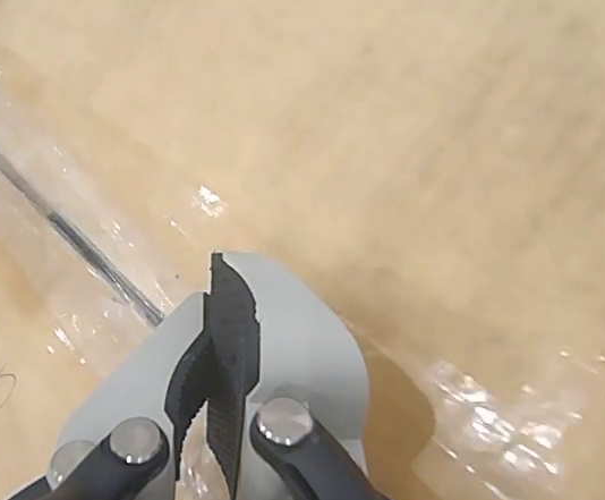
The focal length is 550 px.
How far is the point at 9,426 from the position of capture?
0.149 metres

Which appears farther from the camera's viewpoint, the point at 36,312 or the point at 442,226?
the point at 36,312

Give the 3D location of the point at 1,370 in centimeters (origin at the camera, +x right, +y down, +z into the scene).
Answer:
(-9.7, 3.9, 15.8)

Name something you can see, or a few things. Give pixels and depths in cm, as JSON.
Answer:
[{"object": "box", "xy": [419, 117], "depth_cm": 12.7}]

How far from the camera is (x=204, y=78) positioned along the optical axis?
15.8cm

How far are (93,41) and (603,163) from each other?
160 millimetres

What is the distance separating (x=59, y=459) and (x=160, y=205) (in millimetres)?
88

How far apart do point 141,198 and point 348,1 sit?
0.076 m

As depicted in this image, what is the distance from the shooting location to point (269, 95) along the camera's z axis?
0.479 ft

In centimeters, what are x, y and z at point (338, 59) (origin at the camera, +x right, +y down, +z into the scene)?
(0.7, -4.6, 14.0)

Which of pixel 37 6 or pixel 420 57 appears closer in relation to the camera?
pixel 420 57

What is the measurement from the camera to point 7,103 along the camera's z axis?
0.197 m

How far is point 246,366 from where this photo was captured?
0.099 meters

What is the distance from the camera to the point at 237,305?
10.8cm

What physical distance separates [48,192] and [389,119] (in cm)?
11.3

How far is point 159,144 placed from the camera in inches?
6.20

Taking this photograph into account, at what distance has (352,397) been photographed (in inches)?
3.79

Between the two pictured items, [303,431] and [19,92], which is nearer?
[303,431]
